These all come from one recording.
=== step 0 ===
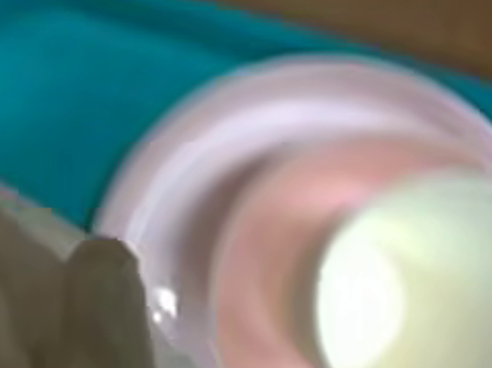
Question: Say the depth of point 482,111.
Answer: 31.0 cm.

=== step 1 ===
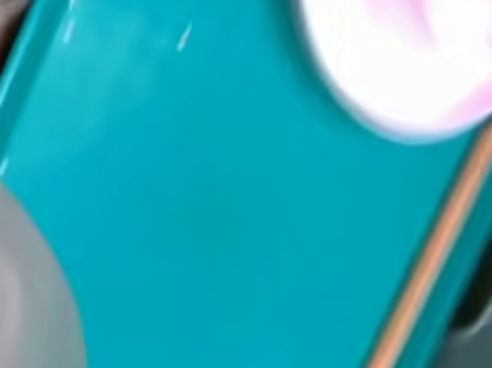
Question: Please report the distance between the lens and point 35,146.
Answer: 27.7 cm.

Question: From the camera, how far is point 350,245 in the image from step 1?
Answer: 39.5 cm.

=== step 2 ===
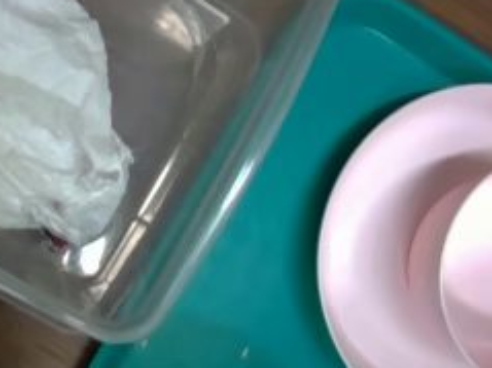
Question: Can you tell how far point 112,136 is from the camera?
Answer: 29.5 cm.

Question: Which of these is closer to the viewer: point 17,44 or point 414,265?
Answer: Point 17,44.

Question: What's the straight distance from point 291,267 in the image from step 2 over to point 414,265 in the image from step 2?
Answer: 6.7 cm.

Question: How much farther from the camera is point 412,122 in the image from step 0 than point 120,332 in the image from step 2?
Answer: 5.5 cm.

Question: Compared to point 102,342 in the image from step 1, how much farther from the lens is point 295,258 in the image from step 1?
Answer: 6.2 cm.

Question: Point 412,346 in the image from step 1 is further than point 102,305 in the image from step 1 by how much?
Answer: 12.1 cm.

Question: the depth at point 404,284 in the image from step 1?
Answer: 42.4 cm.

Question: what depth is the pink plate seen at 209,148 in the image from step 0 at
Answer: 27.6 cm.

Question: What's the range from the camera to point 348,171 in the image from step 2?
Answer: 37.4 cm.

